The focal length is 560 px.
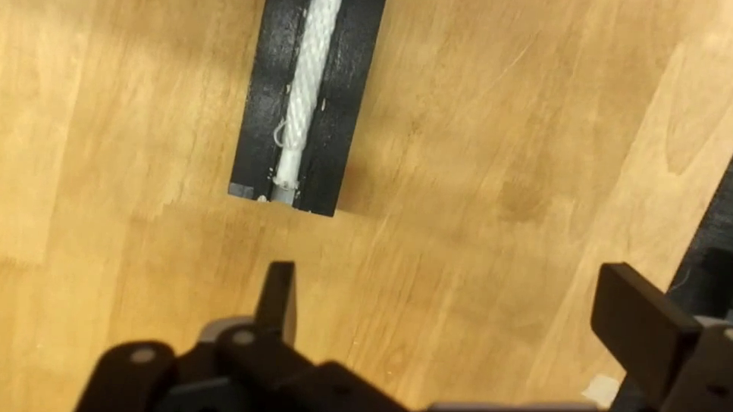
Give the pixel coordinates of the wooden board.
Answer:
[464, 140]

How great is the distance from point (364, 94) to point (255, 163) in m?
0.099

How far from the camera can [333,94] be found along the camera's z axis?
0.334 m

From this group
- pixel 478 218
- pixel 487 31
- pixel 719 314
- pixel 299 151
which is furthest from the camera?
pixel 719 314

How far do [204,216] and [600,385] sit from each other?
13.18 inches

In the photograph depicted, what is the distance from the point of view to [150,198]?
15.76 inches

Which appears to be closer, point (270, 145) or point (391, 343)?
point (270, 145)

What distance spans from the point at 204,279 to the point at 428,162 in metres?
0.189

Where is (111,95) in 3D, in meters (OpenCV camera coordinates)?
(-0.179, -0.078, 0.385)

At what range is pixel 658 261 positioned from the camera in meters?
0.423

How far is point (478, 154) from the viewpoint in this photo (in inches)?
15.82

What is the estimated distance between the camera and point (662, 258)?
42.3 cm

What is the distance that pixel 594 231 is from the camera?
0.416m

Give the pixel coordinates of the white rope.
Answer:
(314, 61)

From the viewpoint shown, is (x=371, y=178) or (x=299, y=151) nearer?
(x=299, y=151)

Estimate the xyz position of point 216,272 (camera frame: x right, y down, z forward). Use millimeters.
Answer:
(-113, 50, 413)

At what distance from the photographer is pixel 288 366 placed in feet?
0.333

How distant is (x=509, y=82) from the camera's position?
1.288ft

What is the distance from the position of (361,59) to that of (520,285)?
0.690 feet
